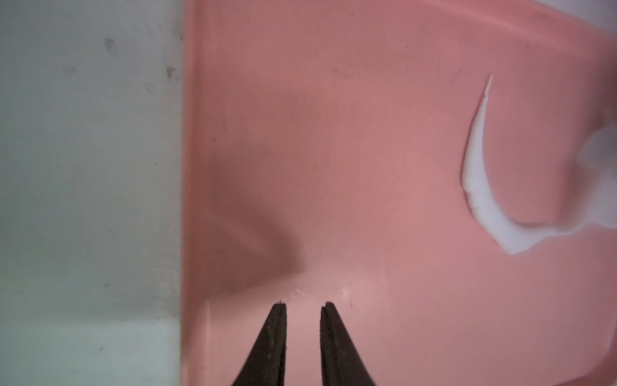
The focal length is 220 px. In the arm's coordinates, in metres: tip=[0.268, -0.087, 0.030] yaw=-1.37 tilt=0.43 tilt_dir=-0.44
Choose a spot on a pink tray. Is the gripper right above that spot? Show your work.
Pink tray: at (333, 93)
Going straight down, the gripper lands at: (294, 282)
Gap right in the image ≈ 0.020 m
Gap up in the image ≈ 0.094 m
Image right, in the arm's axes = (cos(yaw), sin(yaw)) = (cos(-1.37), sin(-1.37)) = (0.199, -0.980)
Image up, in the arm's axes = (-sin(yaw), cos(yaw)) = (0.980, 0.199)
Move = gap right × image right + gap up × image up = 0.020 × (0.199, -0.980) + 0.094 × (0.980, 0.199) = (0.096, -0.001) m
New position = tip + move = (0.268, -0.087) + (0.096, -0.001) = (0.364, -0.088) m
Distance to move = √(0.096² + (-0.001)²) = 0.096 m
Lined up (within 0.02 m)? 0.096 ≥ 0.02, so no
